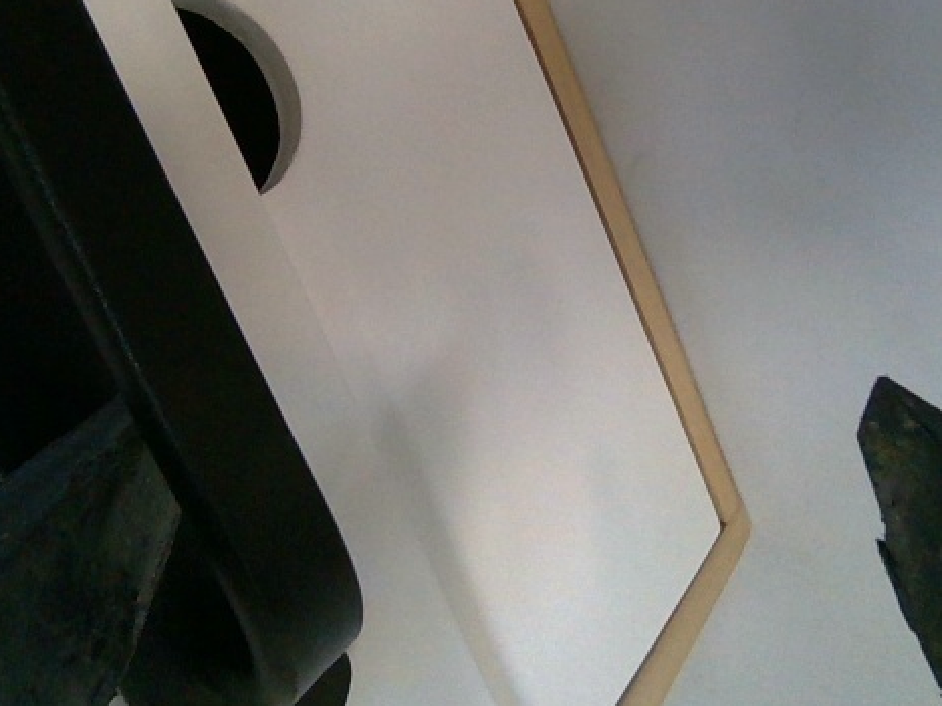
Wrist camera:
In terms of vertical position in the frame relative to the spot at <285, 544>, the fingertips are further up.
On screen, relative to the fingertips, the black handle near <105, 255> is higher.
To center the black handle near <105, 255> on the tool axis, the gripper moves 4 cm left and 3 cm up.
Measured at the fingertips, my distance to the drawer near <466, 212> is 9 cm.
